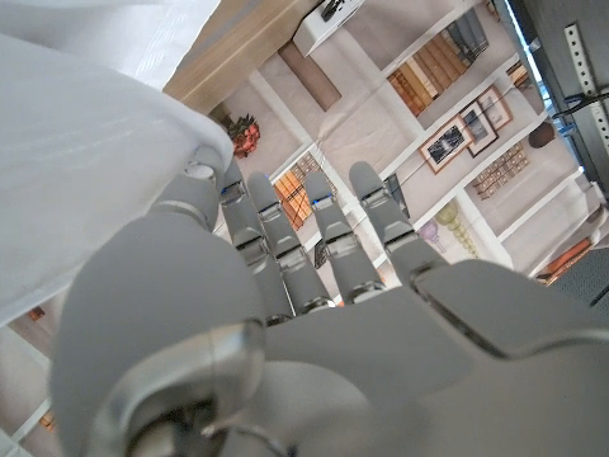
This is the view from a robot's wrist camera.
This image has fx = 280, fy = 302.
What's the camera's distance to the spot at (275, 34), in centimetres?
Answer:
52.2 centimetres
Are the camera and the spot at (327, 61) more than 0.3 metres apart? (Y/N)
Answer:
Y
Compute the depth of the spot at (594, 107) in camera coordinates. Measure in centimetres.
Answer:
171.5 centimetres
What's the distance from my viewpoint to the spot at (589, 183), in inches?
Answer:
32.5 inches
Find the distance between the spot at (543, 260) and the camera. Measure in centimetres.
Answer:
80.3 centimetres
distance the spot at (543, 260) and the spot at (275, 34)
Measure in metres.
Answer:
0.814 metres
